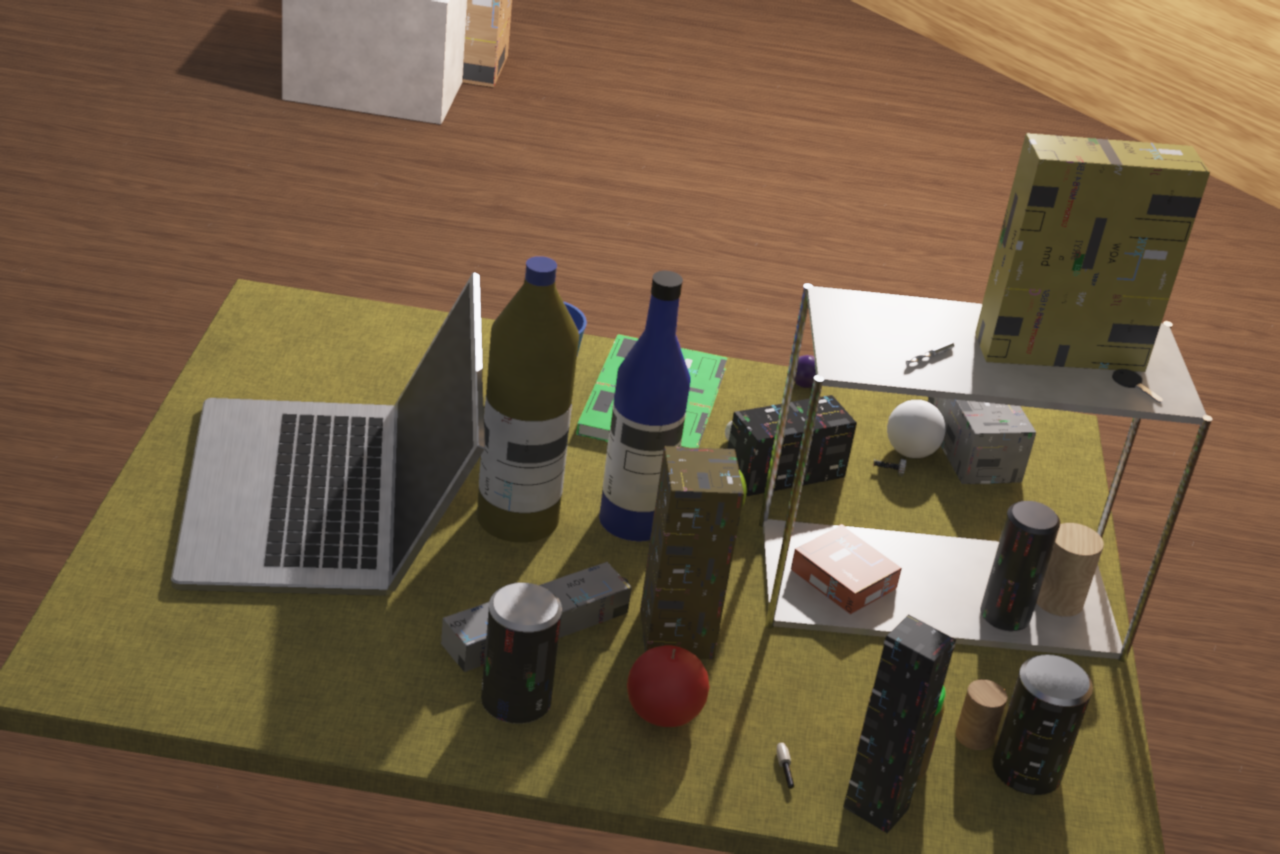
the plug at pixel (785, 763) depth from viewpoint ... 1.7 m.
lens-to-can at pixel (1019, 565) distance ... 1.8 m.
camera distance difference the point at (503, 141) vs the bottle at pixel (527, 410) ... 2.3 m.
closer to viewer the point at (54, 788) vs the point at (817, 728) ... The point at (817, 728).
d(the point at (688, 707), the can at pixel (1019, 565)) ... 0.4 m.
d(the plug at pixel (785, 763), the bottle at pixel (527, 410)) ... 0.4 m.
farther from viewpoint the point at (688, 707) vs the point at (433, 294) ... The point at (433, 294).
